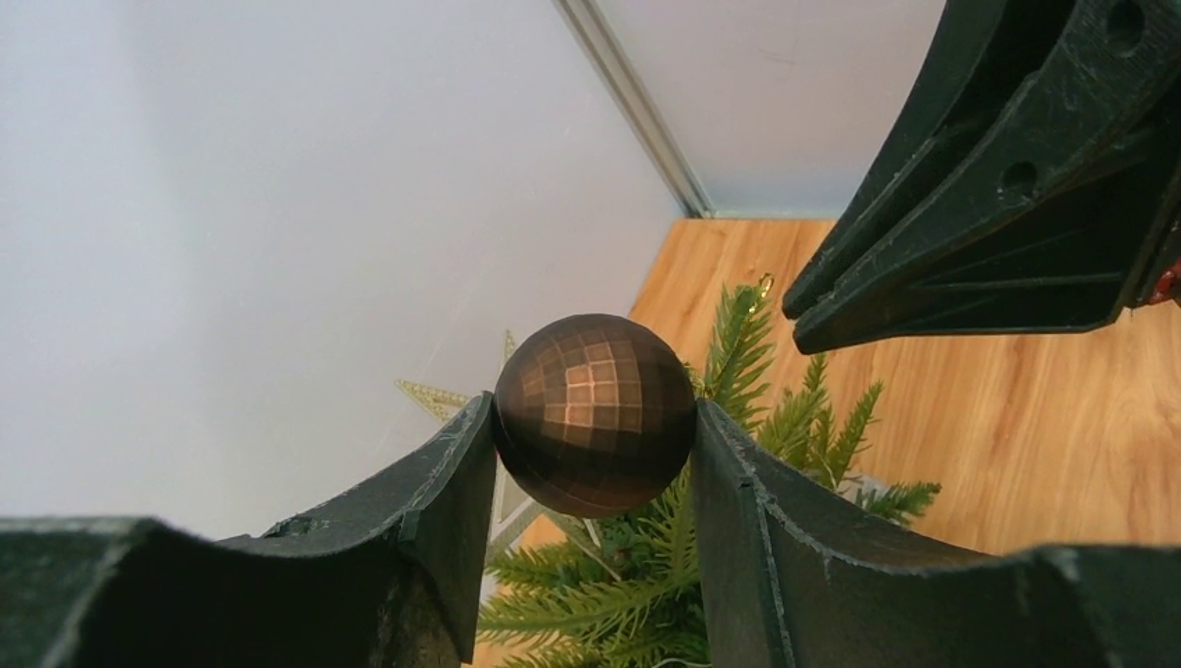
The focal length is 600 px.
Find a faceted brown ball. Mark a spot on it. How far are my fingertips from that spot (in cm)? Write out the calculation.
Where the fingertips would meet: pixel (595, 410), depth ≈ 14.9 cm
Faceted brown ball: pixel (596, 407), depth ≈ 12.5 cm
Ahead = object depth − fingertip depth = 12.5 − 14.9 = -2.4 cm
Right of the fingertips ≈ 0.0 cm
Down from the fingertips ≈ -0.3 cm
Distance = √(ahead² + right² + down²) = √((-2.4)² + 0.0² + (-0.3)²) = 2.4 cm
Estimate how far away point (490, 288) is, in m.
0.65
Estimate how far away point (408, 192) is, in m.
0.56
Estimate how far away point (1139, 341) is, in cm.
50.0
